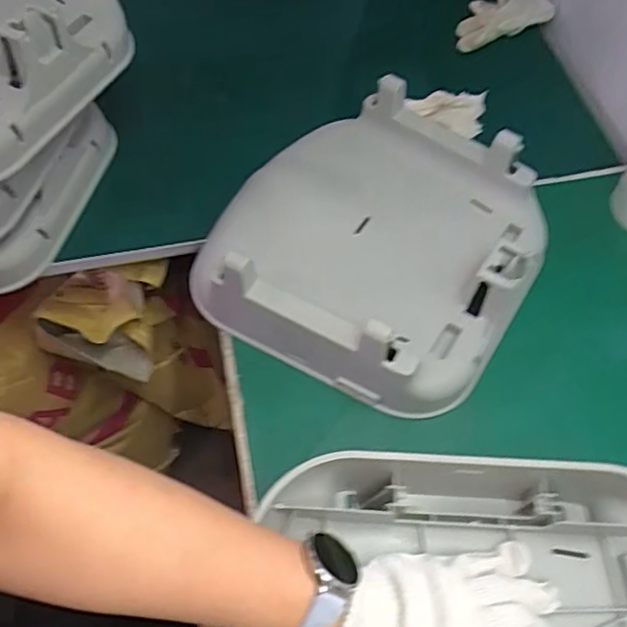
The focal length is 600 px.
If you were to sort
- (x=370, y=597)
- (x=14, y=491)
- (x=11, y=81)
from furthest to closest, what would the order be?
(x=11, y=81) > (x=370, y=597) > (x=14, y=491)

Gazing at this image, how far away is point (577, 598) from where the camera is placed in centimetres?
43.0

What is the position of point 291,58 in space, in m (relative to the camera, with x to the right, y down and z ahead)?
(-0.039, -0.462, 1.094)

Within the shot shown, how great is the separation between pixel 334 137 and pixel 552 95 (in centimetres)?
37.8

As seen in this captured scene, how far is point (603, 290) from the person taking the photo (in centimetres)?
63.9

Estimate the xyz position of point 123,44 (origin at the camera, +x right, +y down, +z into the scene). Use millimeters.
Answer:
(-200, -282, 632)

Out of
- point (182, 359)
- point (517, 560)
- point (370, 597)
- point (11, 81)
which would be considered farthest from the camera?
point (182, 359)

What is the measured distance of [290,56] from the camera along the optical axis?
3.594ft

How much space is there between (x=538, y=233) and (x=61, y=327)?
60.2 centimetres

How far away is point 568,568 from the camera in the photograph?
17.35 inches

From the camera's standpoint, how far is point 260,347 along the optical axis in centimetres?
60.0

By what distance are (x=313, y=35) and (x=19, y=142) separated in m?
0.673

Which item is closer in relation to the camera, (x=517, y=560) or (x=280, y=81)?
(x=517, y=560)

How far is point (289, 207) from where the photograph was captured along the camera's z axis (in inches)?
25.25

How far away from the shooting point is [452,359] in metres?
0.555

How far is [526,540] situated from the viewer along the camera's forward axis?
1.472 ft

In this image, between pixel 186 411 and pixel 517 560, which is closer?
pixel 517 560

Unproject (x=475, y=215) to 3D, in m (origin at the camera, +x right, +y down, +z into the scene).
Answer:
(0.171, -0.104, 0.638)

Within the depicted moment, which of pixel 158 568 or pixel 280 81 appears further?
pixel 280 81

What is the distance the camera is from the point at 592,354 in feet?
1.982

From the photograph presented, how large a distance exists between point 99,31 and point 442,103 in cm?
42.6

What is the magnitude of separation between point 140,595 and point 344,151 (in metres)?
0.512

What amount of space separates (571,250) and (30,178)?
0.578 m
